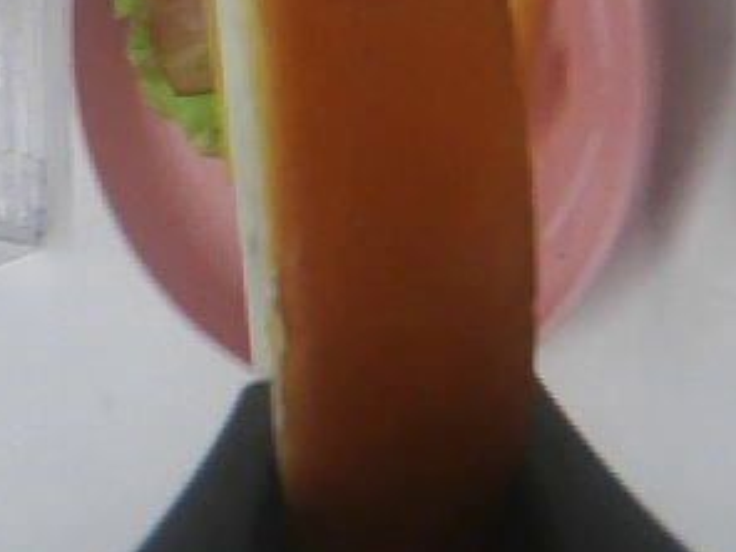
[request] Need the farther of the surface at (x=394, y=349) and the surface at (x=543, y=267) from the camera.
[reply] Of the surface at (x=394, y=349) and the surface at (x=543, y=267), the one sitting further away is the surface at (x=543, y=267).
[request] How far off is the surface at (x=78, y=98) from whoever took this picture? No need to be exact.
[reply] The photo places the surface at (x=78, y=98) at a depth of 411 mm.
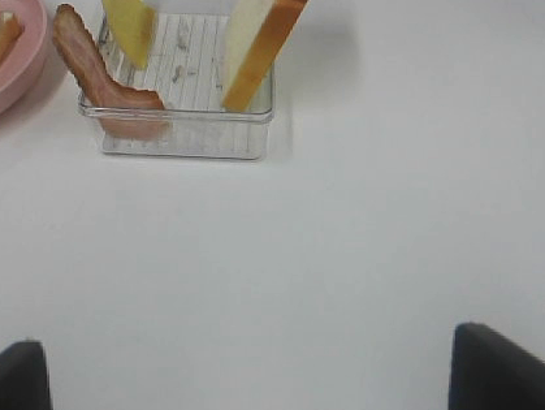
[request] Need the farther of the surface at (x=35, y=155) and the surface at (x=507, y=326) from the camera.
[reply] Of the surface at (x=35, y=155) and the surface at (x=507, y=326), the one sitting further away is the surface at (x=35, y=155).
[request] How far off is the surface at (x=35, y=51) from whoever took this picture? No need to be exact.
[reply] The photo places the surface at (x=35, y=51) at a depth of 490 mm.
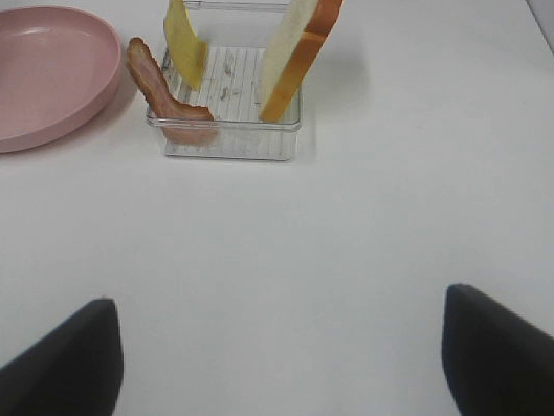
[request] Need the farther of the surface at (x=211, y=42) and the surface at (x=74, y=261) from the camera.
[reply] Of the surface at (x=211, y=42) and the surface at (x=74, y=261), the one sitting further away is the surface at (x=211, y=42).
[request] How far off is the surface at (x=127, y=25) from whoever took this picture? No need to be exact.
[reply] The photo places the surface at (x=127, y=25) at a depth of 604 mm.
